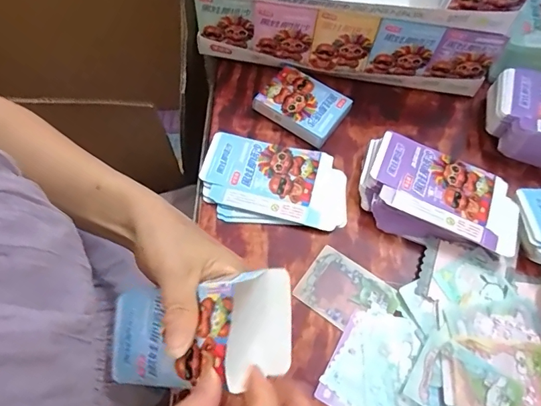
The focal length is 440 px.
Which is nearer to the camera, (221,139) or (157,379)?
(157,379)

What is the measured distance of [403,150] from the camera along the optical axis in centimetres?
45.3

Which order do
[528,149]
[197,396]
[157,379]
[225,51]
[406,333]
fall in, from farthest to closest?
[225,51], [528,149], [406,333], [157,379], [197,396]

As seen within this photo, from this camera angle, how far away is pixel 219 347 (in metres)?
0.273

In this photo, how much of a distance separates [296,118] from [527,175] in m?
0.258

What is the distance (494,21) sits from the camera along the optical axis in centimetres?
43.6

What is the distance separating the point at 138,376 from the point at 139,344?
0.074 ft

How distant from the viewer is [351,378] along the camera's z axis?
392mm

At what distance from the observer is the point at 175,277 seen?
0.296m

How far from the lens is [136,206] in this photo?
0.334m

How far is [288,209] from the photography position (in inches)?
17.79

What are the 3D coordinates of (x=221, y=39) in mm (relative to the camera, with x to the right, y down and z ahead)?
(-57, -189, 511)

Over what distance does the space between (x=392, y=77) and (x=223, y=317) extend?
0.365 meters

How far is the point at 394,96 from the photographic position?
532 millimetres

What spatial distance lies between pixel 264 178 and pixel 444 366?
243 mm

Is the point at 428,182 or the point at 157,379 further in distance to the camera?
the point at 428,182

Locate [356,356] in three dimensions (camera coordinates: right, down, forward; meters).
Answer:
(0.077, 0.136, 0.399)

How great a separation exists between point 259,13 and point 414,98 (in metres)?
0.209

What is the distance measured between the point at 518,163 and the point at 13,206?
489mm

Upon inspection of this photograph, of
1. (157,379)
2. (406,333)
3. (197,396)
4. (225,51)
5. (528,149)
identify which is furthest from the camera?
(225,51)

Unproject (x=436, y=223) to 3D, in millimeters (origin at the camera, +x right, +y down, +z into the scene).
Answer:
(157, 19, 425)

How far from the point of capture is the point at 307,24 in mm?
470

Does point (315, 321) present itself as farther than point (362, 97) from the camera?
No
